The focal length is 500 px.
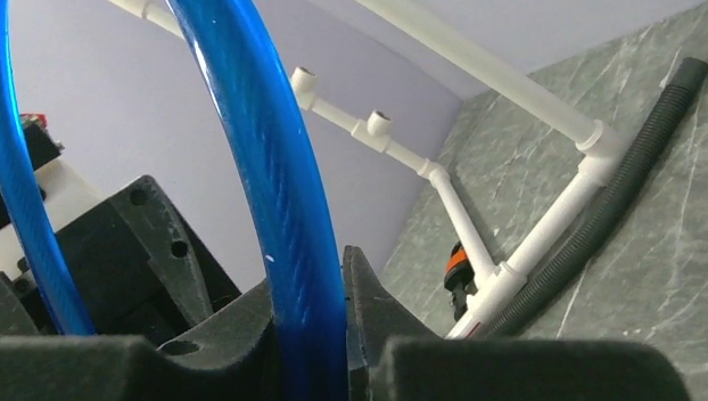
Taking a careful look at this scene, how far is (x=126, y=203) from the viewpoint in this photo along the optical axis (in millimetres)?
228

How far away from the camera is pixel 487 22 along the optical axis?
2.364ft

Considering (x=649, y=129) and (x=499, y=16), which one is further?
(x=499, y=16)

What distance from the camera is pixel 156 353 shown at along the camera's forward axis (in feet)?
0.134

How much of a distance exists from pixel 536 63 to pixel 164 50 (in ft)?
2.073

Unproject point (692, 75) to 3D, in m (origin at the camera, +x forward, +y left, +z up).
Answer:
(0.442, -0.303, 0.112)

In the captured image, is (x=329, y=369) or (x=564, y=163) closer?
(x=329, y=369)

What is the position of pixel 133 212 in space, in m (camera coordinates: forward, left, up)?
(0.227, 0.103, -0.006)

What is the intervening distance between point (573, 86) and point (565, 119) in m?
0.217

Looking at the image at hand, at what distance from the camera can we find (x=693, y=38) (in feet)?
1.591

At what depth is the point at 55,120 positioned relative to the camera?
2.728 feet

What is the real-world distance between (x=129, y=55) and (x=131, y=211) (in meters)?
0.744

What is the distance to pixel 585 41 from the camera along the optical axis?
0.648m

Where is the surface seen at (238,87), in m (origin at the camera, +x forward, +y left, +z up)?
(0.080, 0.019, 0.018)

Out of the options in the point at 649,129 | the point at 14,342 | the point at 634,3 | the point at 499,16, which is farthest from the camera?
the point at 499,16

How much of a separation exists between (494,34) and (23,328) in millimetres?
708

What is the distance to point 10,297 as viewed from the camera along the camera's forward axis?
0.206 m

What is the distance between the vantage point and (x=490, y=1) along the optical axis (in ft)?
2.227

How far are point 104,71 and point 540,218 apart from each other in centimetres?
75.0

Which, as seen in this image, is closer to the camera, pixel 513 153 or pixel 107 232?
pixel 107 232

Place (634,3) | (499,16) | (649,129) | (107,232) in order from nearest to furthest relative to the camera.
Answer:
(107,232), (649,129), (634,3), (499,16)

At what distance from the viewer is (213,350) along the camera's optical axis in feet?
0.230

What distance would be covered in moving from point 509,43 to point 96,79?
27.25 inches
